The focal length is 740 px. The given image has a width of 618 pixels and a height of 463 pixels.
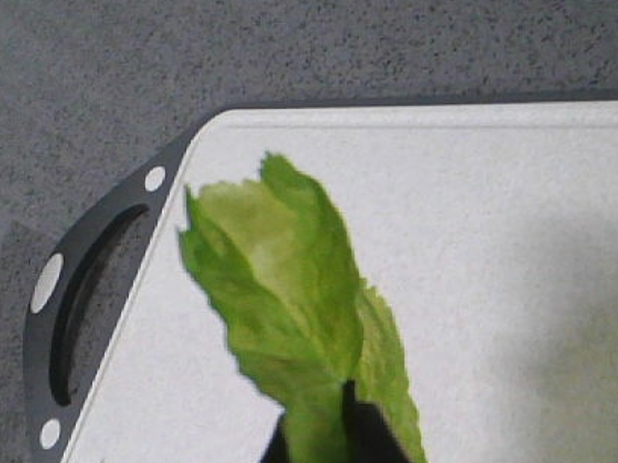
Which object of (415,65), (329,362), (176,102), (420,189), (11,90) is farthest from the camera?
(11,90)

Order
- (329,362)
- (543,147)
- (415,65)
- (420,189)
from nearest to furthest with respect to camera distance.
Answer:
(329,362) < (543,147) < (420,189) < (415,65)

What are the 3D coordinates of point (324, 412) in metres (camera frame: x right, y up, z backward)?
(0.002, -0.025, -0.104)

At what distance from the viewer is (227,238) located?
0.104 m

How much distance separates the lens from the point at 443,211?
0.291 metres

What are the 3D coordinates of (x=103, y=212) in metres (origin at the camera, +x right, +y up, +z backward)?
(-0.117, 0.011, -0.429)

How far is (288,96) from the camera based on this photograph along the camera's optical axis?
0.385 meters

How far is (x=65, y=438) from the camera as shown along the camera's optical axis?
378 mm

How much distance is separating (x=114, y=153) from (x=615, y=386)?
335 mm

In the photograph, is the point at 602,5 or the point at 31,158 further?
the point at 31,158

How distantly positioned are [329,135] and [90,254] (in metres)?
0.165

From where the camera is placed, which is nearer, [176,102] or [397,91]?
[397,91]

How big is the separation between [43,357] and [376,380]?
12.74 inches

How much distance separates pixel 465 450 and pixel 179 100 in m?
0.279

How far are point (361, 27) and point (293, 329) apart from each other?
29.1cm

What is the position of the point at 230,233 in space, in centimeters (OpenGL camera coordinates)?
(-1.1, 0.0, -10.4)

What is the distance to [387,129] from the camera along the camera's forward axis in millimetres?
326

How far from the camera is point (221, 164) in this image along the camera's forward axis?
38.7 centimetres

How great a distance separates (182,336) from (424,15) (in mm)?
188

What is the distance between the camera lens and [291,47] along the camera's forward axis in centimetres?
39.8

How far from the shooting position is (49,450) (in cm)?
38.3

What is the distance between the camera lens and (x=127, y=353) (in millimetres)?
376
